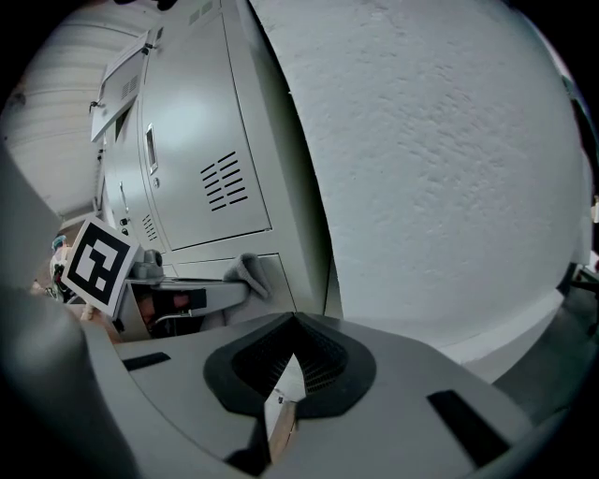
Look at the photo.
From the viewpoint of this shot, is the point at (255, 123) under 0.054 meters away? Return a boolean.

false

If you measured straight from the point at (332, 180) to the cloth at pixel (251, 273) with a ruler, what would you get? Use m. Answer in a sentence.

Going straight from the point at (332, 180) to the cloth at pixel (251, 273) covers 0.14 meters.

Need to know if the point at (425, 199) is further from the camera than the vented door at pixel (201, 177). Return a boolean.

false

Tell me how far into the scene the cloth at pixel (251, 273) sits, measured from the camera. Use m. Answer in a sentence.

The camera's distance to the cloth at pixel (251, 273) comes out to 0.17 meters.

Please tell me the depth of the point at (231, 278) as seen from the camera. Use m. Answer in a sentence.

The point at (231, 278) lies at roughly 0.16 meters from the camera.

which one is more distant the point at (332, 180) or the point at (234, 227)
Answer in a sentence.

Of the point at (332, 180) and the point at (234, 227), the camera is farther from the point at (234, 227).

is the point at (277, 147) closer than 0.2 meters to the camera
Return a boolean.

true

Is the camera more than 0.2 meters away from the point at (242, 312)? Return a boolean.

false

